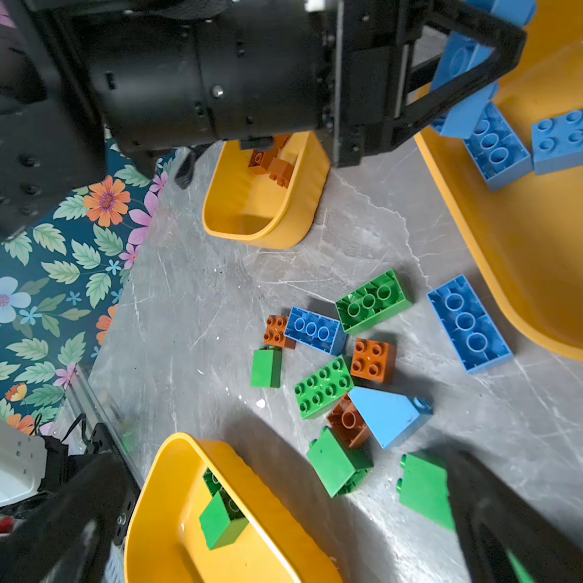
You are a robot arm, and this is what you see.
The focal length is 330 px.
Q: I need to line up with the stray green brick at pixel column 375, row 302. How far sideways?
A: The lateral offset of the stray green brick at pixel column 375, row 302 from the gripper fingertips is 3.5 inches to the right.
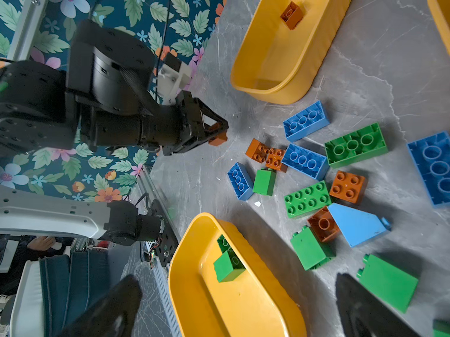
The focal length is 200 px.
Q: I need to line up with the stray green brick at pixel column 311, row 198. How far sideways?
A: The lateral offset of the stray green brick at pixel column 311, row 198 from the gripper fingertips is 4.2 inches to the right.
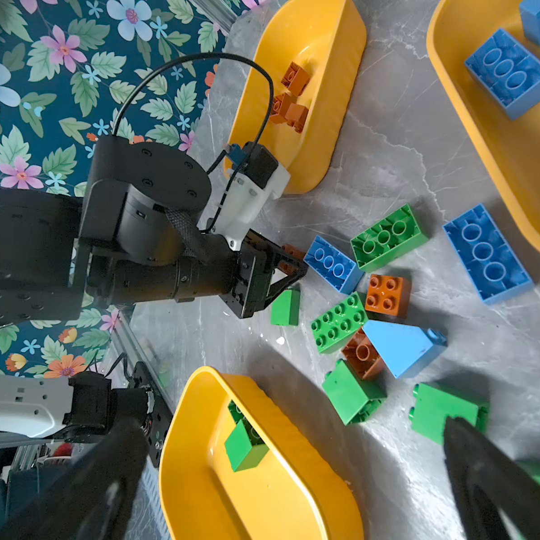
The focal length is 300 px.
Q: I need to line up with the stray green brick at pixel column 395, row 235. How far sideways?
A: The lateral offset of the stray green brick at pixel column 395, row 235 from the gripper fingertips is 3.8 inches to the right.
